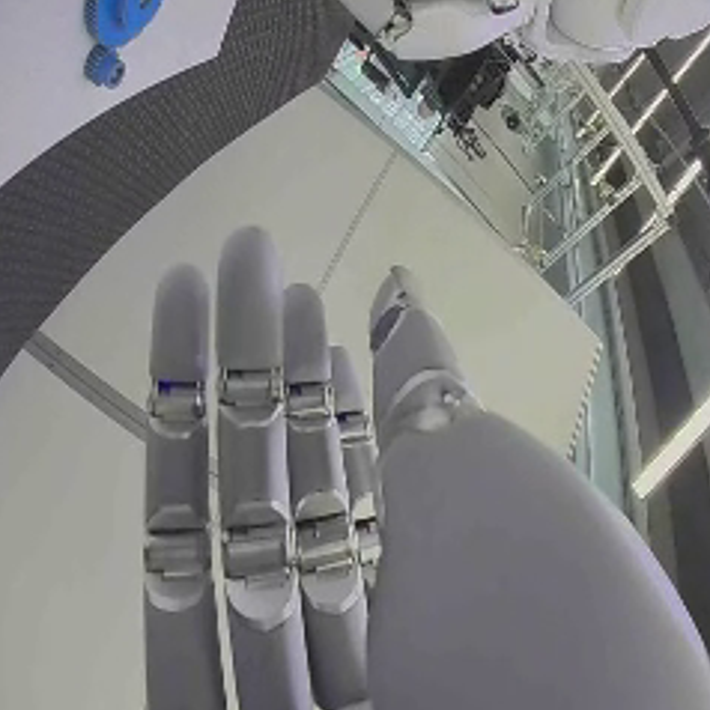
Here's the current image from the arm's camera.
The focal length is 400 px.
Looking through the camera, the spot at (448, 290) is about 1.174 m away.
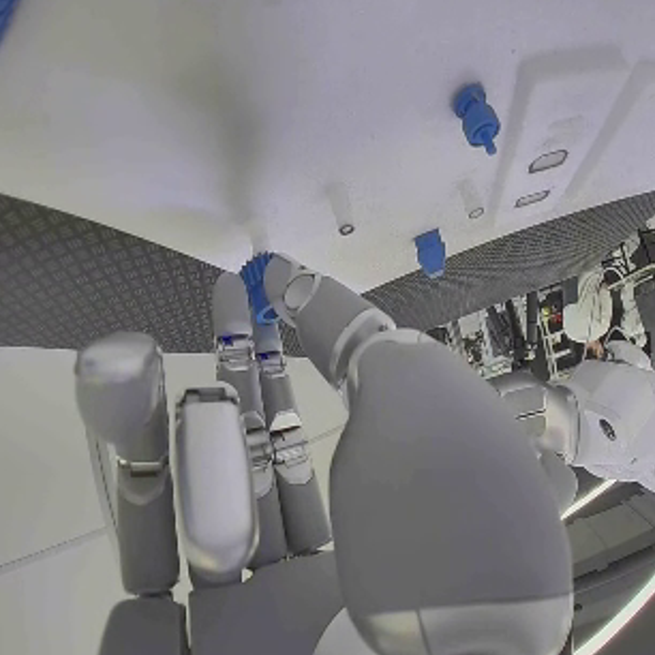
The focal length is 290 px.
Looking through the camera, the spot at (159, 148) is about 0.083 m away.
